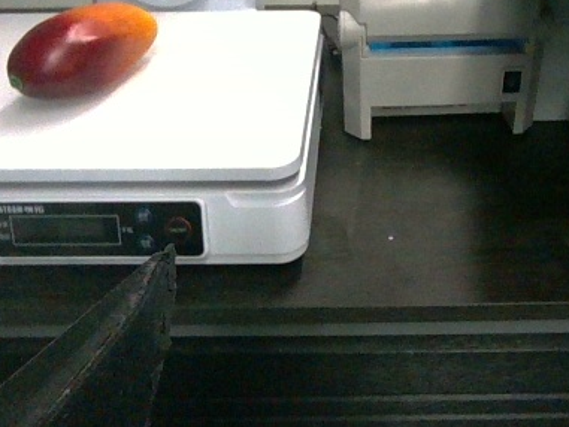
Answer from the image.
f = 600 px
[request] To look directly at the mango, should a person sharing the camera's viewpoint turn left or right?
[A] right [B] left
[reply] [B] left
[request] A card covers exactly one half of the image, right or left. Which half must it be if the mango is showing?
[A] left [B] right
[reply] [B] right
